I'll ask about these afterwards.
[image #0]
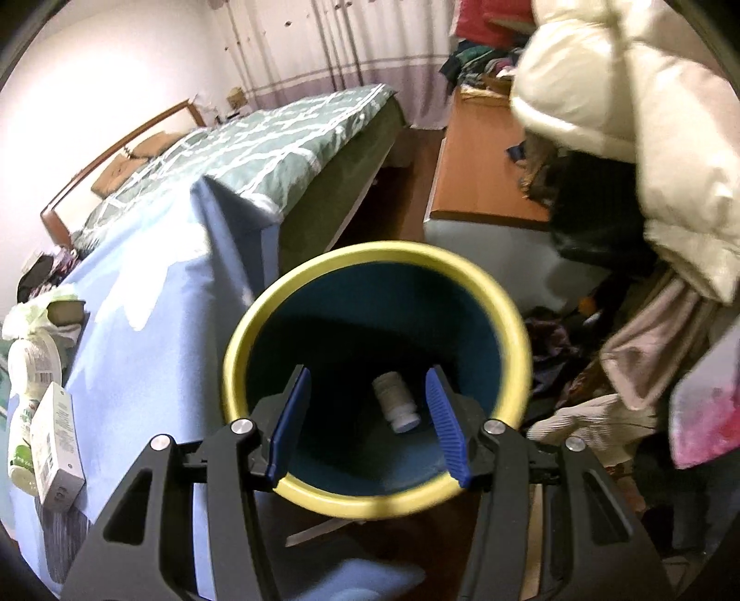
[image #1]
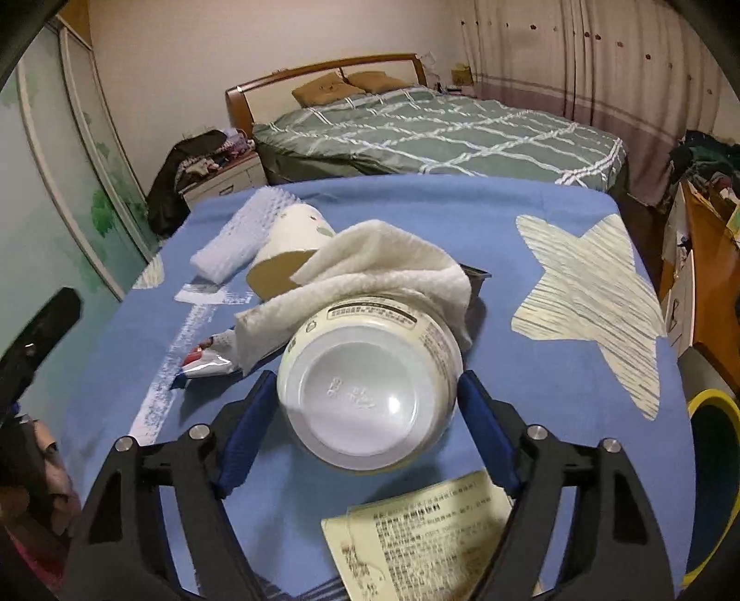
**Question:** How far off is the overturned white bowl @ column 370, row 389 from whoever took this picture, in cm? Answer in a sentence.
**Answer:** The camera's distance to the overturned white bowl @ column 370, row 389 comes out to 10 centimeters.

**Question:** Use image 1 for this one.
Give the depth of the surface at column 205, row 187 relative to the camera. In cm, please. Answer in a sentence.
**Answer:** The depth at the surface at column 205, row 187 is 150 centimeters.

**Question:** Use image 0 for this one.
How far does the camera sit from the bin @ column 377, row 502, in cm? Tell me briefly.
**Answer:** The depth of the bin @ column 377, row 502 is 13 centimeters.

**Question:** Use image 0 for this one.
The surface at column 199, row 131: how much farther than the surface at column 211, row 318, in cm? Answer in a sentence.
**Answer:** The depth gap between the surface at column 211, row 318 and the farther surface at column 199, row 131 is 165 centimeters.

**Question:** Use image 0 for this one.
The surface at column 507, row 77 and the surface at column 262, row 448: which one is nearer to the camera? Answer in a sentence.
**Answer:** Between the surface at column 507, row 77 and the surface at column 262, row 448, the lens is nearest to the surface at column 262, row 448.

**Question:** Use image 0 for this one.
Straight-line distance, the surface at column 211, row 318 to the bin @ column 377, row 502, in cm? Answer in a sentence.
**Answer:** Going straight from the surface at column 211, row 318 to the bin @ column 377, row 502 covers 19 centimeters.

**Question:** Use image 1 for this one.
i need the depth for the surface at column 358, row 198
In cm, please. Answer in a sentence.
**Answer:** The depth of the surface at column 358, row 198 is 32 centimeters.

